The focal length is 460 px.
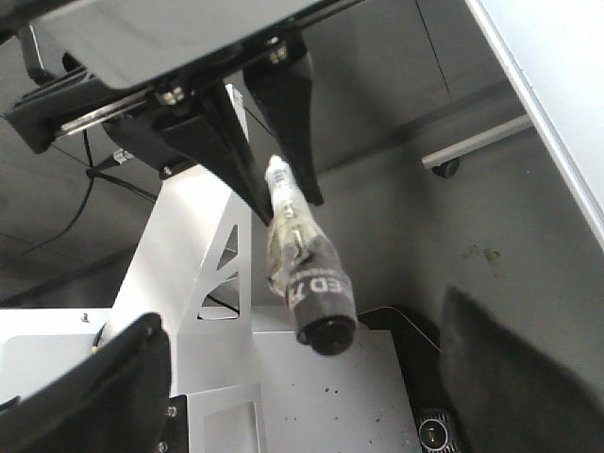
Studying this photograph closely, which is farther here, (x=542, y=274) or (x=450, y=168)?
(x=450, y=168)

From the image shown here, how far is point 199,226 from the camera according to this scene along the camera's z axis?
49.0 cm

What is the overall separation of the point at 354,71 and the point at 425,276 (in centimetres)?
50.7

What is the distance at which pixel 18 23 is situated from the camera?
9.6 cm

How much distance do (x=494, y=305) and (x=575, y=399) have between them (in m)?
1.031

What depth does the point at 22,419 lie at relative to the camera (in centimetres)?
7.0

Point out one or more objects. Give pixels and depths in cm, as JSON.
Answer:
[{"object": "cap", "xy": [327, 335], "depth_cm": 12.7}, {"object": "white metal stand", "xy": [218, 274], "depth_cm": 52.3}]

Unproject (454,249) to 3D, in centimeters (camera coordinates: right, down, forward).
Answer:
(37.0, 8.1, 111.2)

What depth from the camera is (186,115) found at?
0.554 feet

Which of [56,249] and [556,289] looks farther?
[56,249]

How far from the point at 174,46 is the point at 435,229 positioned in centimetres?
112.0

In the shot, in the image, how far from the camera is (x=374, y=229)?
1237mm

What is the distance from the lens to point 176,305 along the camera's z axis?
0.526 m

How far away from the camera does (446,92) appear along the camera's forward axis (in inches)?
43.34

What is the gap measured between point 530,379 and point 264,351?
0.578m

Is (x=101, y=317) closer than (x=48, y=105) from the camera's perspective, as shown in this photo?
No

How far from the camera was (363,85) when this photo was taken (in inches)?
41.24

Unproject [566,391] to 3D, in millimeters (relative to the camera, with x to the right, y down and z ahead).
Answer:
(42, 28, 74)
